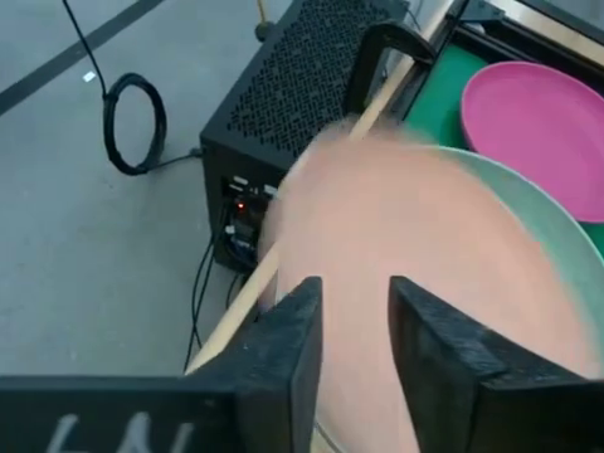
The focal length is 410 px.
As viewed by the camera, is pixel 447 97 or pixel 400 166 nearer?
pixel 400 166

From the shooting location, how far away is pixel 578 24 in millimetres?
470

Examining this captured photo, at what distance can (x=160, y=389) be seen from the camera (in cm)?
3.5

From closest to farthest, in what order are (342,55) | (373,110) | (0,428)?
(0,428) → (373,110) → (342,55)

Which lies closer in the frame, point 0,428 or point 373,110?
point 0,428

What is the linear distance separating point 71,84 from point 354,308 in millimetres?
1449

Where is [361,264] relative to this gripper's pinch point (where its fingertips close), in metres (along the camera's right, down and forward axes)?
(0.015, -0.001, 0.097)

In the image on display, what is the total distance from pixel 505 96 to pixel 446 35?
95mm

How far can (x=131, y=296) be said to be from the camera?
1.05 m

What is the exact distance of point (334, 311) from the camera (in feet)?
0.63

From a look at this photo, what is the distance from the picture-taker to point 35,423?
35mm

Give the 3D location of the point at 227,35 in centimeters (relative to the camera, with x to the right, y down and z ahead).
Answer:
(-27.8, -71.2, 153.5)

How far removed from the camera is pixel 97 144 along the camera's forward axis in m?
1.24

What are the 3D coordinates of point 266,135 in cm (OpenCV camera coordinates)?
(-5.6, -14.5, 65.4)

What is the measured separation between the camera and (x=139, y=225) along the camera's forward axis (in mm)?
1137

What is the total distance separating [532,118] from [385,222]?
0.26m

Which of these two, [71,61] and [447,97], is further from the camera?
[71,61]

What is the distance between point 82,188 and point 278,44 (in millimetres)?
744

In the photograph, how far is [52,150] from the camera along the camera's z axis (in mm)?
1208

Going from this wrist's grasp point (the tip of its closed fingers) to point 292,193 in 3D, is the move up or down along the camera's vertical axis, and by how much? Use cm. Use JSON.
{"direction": "up", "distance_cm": 3.8}

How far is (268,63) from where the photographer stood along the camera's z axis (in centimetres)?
72.2

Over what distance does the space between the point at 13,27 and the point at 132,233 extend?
36.01 inches

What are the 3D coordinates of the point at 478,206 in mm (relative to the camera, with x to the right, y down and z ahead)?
(101, -11, 227)

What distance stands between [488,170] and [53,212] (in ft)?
3.87

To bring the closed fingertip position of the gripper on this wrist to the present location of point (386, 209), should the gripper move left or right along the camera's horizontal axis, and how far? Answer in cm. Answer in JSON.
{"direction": "right", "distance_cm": 3.1}

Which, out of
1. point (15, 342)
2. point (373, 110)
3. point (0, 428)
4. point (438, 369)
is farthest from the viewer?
point (15, 342)

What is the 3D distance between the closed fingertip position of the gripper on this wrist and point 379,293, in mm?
97
